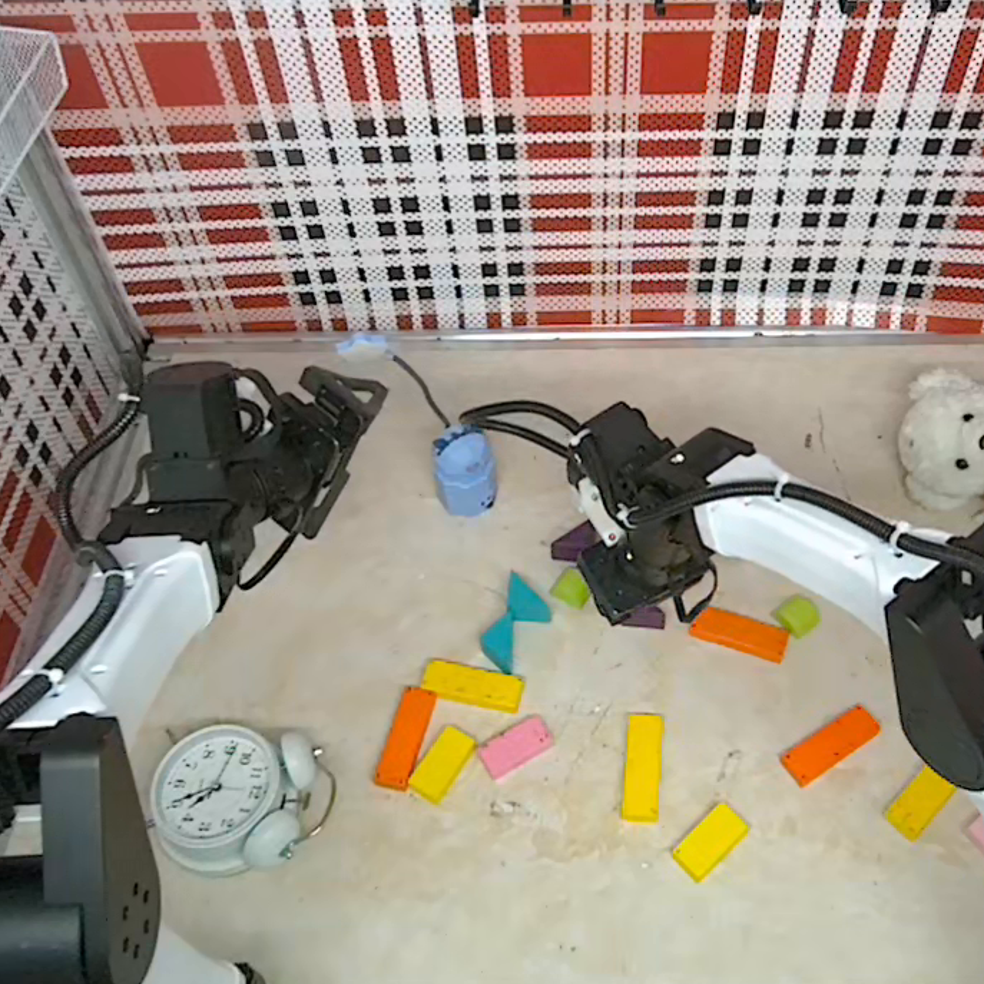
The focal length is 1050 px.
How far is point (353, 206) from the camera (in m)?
1.150
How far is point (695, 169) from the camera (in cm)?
111.8
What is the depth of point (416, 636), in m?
0.992
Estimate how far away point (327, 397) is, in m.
0.802
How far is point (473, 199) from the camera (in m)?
1.146
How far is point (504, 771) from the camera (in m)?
0.908
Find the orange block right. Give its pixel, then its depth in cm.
(815, 754), 90.8 cm
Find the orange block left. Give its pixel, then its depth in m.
(413, 716), 0.935 m
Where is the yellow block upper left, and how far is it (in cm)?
(492, 691), 94.2 cm
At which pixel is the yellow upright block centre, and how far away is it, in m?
(645, 799), 0.881 m
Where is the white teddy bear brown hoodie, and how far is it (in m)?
(968, 446), 1.030 m
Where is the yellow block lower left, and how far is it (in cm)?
(450, 752), 90.9 cm
